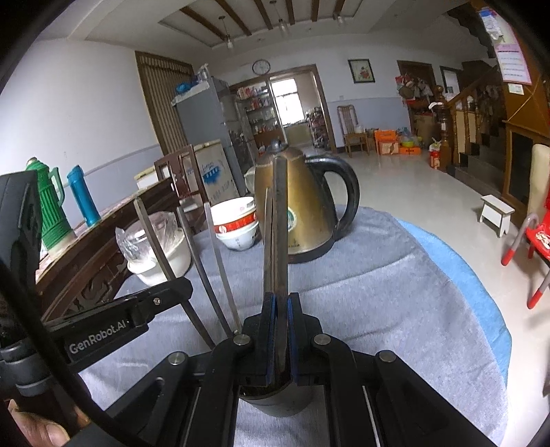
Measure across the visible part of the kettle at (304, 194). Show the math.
Actual size ≈ 20.7 cm
Endpoints: (292, 263), (312, 156)
Size in pixels = √((312 − 292)² + (263 − 156)²) = 109 px
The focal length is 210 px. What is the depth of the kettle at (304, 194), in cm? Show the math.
Distance from the camera = focal length × actual size ÷ size in pixels = 210 × 20.7 ÷ 109 = 39.9 cm
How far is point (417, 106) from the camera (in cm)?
311.0
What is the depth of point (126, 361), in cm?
28.1
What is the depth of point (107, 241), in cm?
50.4
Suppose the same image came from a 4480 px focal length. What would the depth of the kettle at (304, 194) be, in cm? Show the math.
Distance from the camera = focal length × actual size ÷ size in pixels = 4480 × 20.7 ÷ 109 = 850.8 cm
